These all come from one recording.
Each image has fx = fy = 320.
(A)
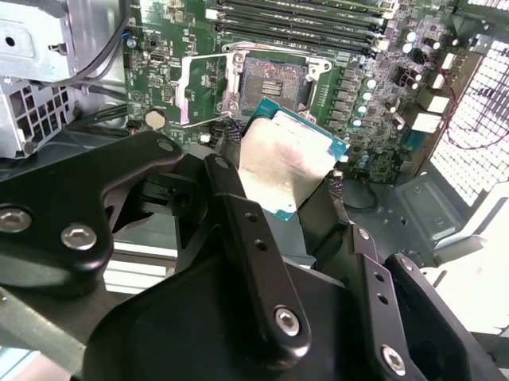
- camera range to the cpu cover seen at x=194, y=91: 31.2 centimeters
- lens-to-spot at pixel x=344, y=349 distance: 7.0 centimeters
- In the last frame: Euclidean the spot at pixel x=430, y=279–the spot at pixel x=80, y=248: 25.7 centimeters
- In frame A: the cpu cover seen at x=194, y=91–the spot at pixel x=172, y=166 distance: 23.1 centimeters
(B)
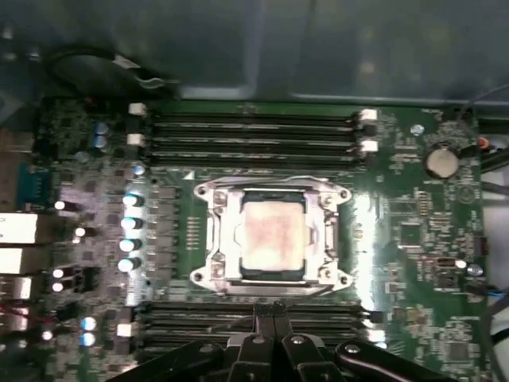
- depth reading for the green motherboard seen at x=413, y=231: 20.9 centimeters
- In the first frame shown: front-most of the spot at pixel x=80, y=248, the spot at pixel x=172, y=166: the spot at pixel x=80, y=248
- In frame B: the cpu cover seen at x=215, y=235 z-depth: 20.2 centimeters
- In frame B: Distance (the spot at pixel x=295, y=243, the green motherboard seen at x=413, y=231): 8.1 centimeters
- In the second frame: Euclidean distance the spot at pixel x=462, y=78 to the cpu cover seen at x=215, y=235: 17.5 centimeters
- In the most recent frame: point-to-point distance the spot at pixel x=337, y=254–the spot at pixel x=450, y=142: 11.2 centimeters
